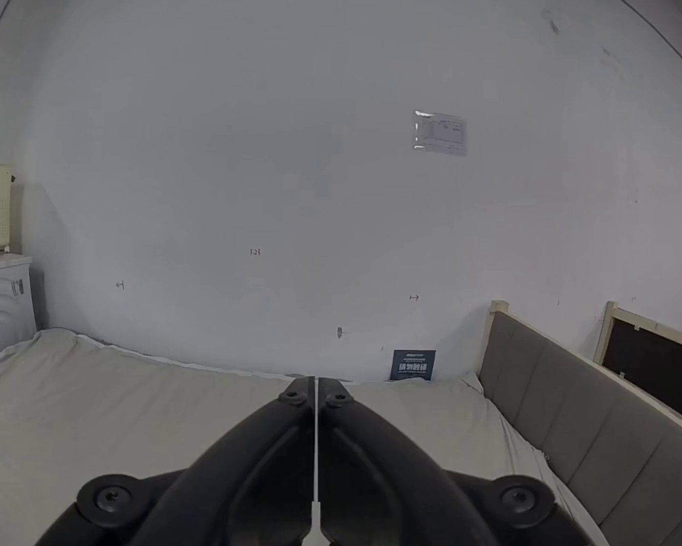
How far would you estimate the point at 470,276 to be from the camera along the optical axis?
1.10m

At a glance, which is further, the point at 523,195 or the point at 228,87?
the point at 523,195

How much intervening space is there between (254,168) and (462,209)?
0.80 metres

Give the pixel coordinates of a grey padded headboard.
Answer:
(598, 438)

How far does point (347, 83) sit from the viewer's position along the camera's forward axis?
0.96m

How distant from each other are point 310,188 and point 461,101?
718 mm

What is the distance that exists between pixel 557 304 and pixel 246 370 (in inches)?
55.75

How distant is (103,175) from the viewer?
95.5 cm

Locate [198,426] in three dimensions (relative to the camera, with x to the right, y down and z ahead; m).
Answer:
(-0.384, 0.435, 0.678)

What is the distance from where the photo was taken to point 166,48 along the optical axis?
0.86m

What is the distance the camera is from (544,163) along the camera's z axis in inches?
40.87

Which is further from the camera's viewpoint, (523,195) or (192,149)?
(523,195)

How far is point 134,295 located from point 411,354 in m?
1.19

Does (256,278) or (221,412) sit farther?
(256,278)

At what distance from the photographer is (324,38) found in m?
0.91

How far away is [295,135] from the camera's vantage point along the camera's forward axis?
3.218ft

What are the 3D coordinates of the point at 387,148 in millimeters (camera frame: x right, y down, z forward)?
(178, -457, 1008)

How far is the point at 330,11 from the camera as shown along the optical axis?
2.909 feet
